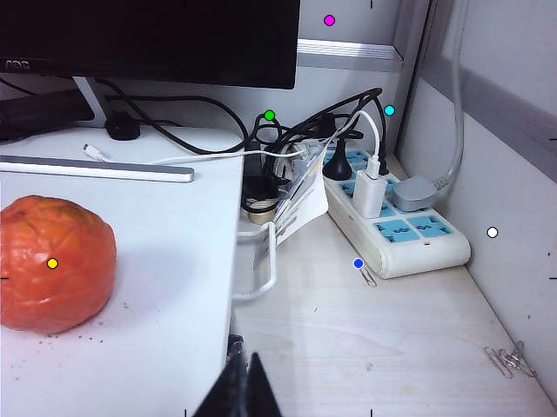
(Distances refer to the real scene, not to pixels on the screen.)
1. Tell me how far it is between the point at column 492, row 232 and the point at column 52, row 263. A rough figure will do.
0.35 m
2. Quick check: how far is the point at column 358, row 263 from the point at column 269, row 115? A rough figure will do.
0.29 m
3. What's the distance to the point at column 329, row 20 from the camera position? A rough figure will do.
0.55 m
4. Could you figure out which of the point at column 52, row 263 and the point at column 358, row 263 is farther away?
the point at column 358, row 263
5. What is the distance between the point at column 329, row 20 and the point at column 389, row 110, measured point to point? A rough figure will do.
0.16 m
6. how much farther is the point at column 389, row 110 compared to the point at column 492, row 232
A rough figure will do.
0.23 m
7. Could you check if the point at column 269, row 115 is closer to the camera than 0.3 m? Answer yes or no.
no
